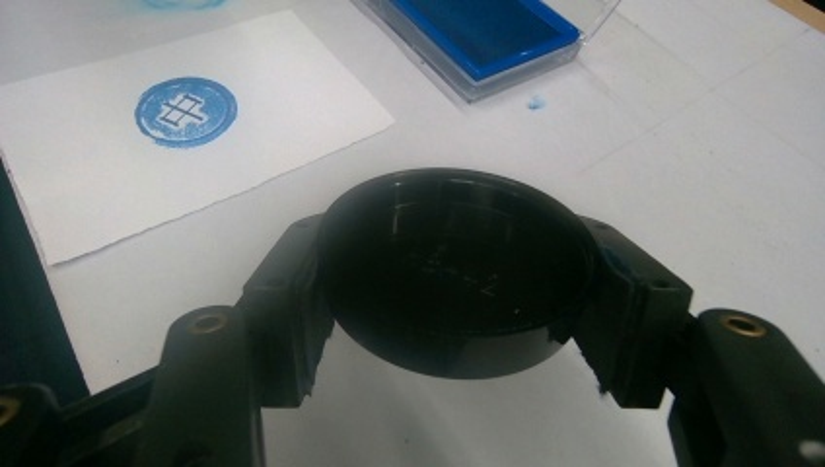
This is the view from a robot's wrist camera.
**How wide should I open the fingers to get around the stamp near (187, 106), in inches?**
1.7 inches

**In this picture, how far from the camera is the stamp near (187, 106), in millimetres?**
194 millimetres

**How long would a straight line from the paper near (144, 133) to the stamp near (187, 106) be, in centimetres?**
2.3 centimetres

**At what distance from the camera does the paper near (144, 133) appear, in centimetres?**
18.2 centimetres

